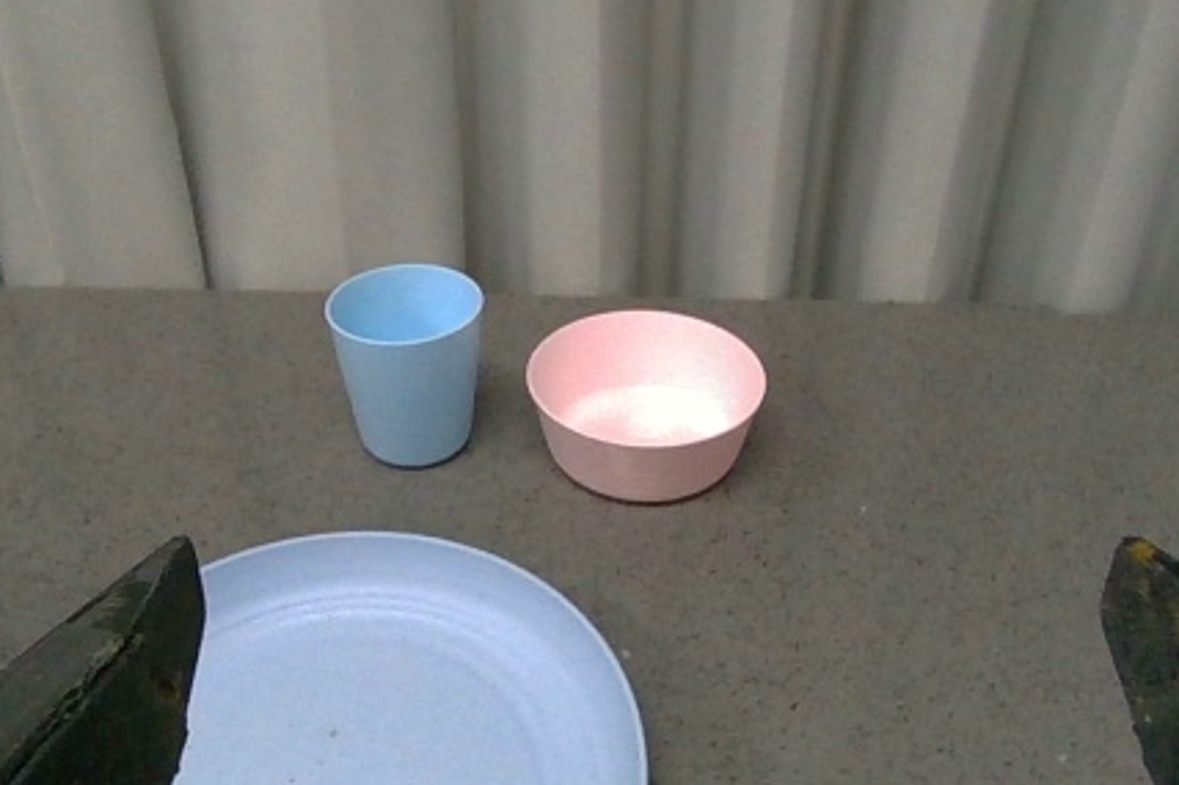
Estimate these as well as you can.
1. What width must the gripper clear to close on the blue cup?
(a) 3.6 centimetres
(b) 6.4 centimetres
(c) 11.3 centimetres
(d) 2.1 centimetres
b
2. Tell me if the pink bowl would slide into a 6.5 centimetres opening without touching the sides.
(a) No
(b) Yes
a
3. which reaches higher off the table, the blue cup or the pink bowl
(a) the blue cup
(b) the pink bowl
a
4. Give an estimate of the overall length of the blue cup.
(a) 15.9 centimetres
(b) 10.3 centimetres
b
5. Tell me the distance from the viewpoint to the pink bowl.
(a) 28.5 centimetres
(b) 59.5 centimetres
b
